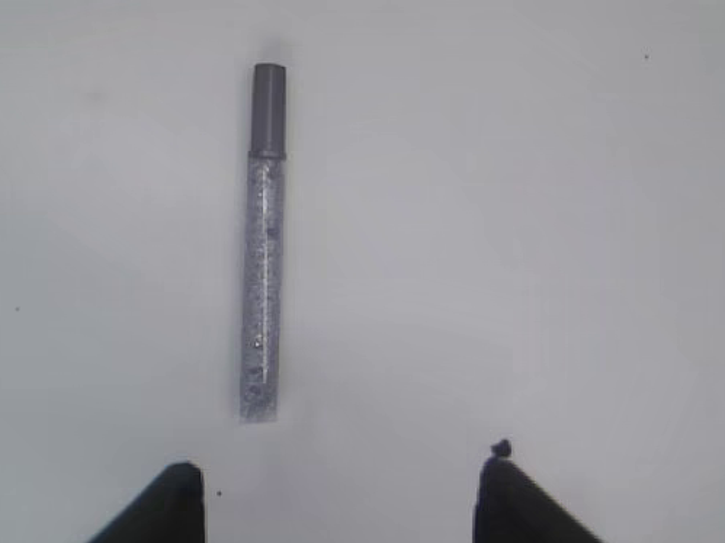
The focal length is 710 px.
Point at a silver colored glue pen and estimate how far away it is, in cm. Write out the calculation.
Pixel: (266, 141)
Opposite edges: (257, 422), (269, 65)
Span in pixels = √((269 − 257)² + (422 − 65)²) = 357 px
True span ≈ 12.9 cm
Depth = focal length × true span ÷ span in pixels = 710 × 12.9 ÷ 357 = 25.7 cm
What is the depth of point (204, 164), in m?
0.261
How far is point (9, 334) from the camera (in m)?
0.256
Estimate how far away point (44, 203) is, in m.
0.253
